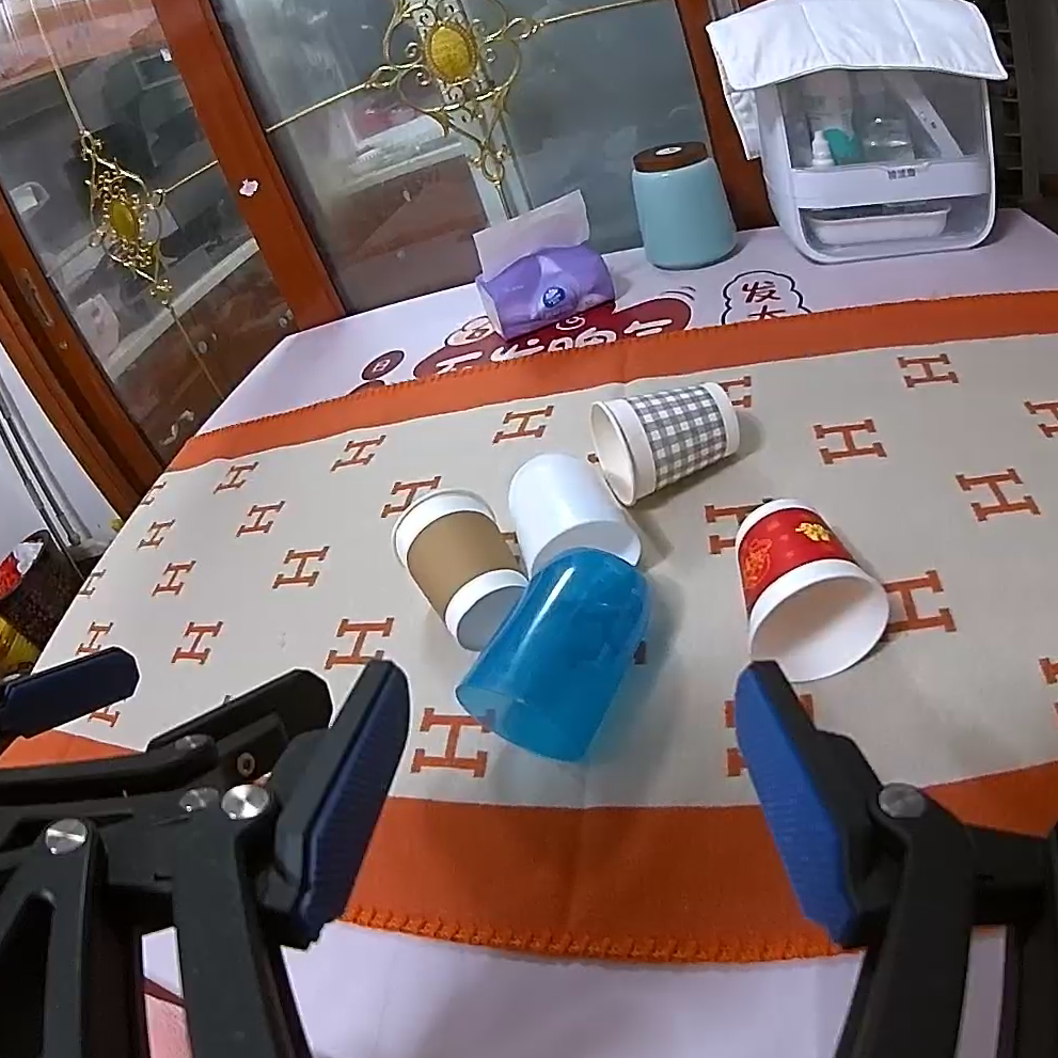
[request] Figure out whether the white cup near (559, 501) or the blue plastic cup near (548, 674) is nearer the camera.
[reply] the blue plastic cup
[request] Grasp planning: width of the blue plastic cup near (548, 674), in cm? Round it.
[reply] 7 centimeters
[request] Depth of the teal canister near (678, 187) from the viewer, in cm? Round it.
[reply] 66 centimeters
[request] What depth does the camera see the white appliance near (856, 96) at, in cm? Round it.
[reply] 53 centimeters
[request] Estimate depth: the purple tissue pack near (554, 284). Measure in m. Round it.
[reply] 0.68 meters
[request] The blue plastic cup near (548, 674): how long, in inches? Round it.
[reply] 4 inches
